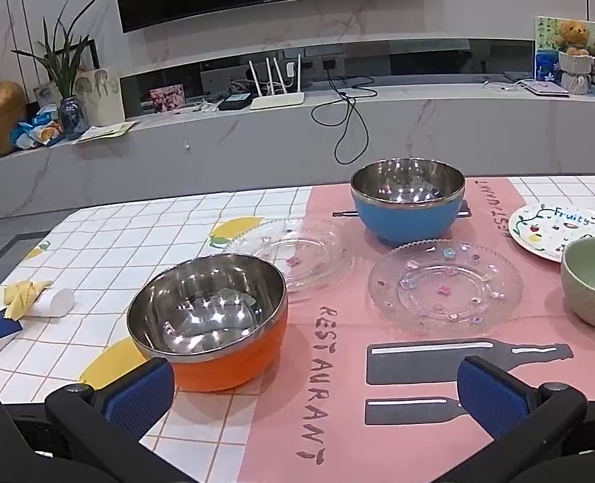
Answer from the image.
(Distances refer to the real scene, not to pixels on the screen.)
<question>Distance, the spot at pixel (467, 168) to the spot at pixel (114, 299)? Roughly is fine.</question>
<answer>1.4 m</answer>
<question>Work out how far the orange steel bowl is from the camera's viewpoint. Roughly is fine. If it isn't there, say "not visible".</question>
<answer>0.4 m</answer>
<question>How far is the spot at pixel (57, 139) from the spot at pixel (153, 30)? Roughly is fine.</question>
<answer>0.6 m</answer>
